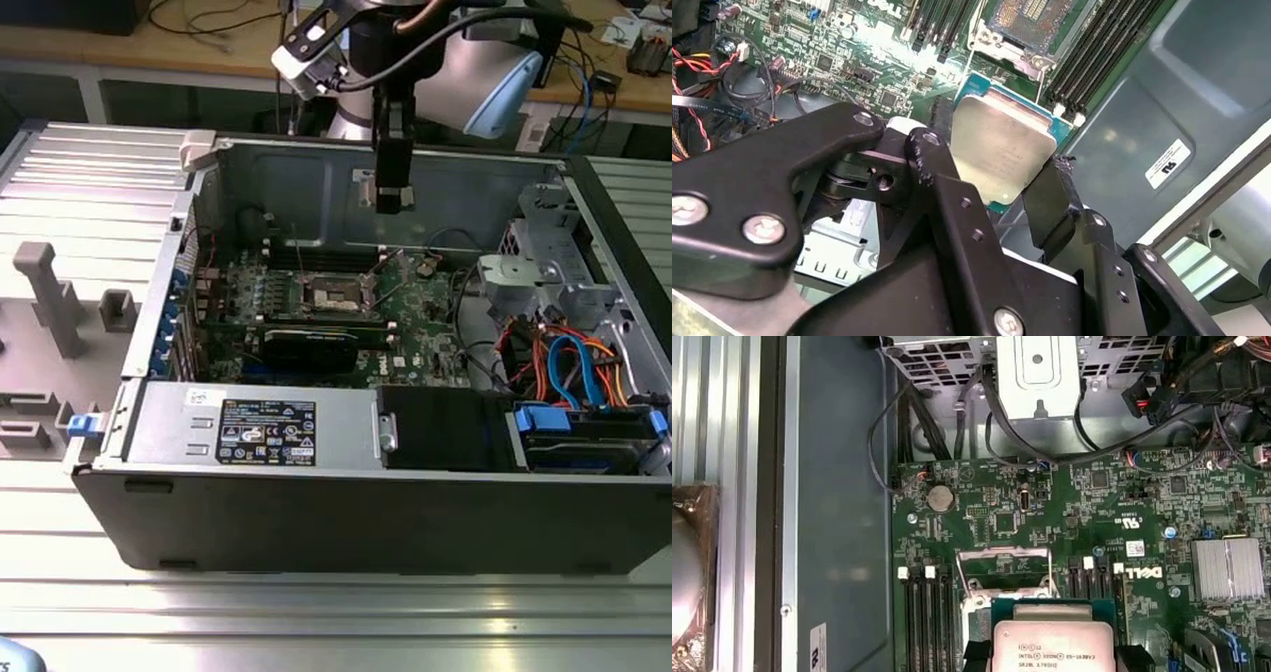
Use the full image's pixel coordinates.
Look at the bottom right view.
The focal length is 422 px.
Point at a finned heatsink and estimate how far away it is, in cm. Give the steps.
Location: (1227, 567)
Opposite edges: (1194, 572), (1263, 567)
Span in the image = sqrt((1263 - 1194)^2 + (572 - 567)^2) = 69 px
Actual span ≈ 4.8 cm
Depth = focal length * actual span / span in the image = 422 * 4.8 / 69 = 29.4 cm
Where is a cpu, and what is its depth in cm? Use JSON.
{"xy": [1053, 667], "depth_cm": 14.1}
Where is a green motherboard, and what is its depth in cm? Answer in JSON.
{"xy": [1173, 522], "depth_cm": 31.5}
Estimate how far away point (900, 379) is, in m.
0.332
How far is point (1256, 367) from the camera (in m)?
0.247
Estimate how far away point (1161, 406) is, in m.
0.239
